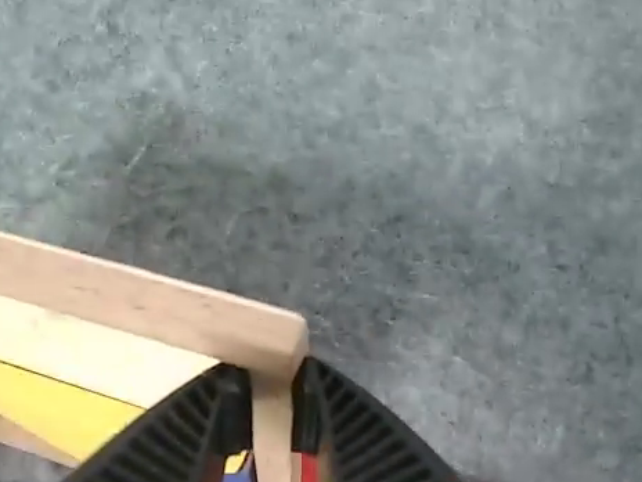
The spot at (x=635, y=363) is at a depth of 22.0cm.
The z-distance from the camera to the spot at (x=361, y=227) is 22.9cm.
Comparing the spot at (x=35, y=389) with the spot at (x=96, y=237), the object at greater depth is the spot at (x=96, y=237).
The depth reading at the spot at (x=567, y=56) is 23.7cm.
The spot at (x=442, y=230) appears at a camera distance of 22.8cm.
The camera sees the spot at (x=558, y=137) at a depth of 23.2cm.
